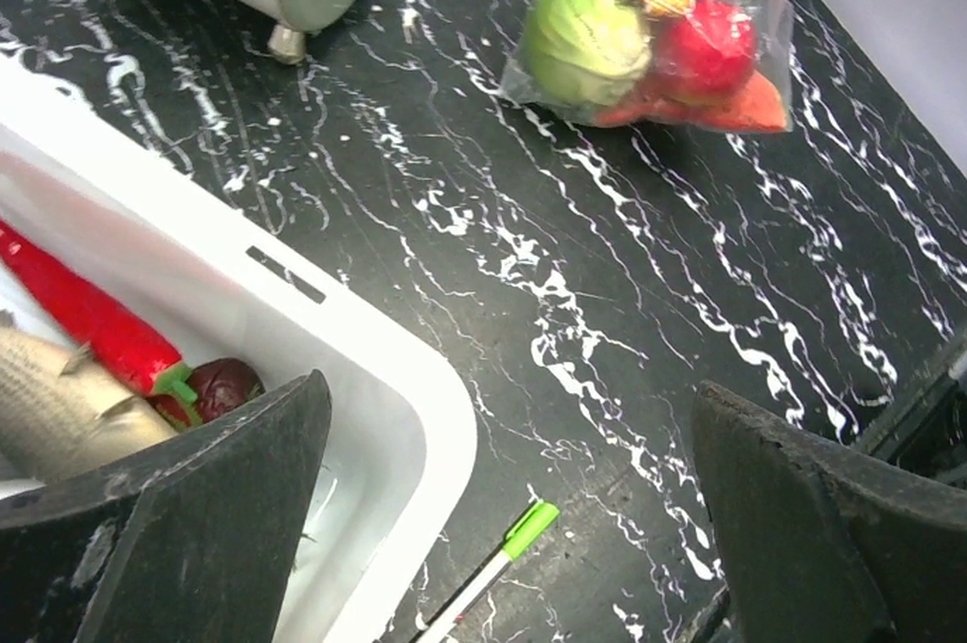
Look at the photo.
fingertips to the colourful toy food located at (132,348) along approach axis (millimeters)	99
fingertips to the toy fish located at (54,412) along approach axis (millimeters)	68
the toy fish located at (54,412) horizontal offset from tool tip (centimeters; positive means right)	-22.4
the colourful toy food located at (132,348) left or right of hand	left
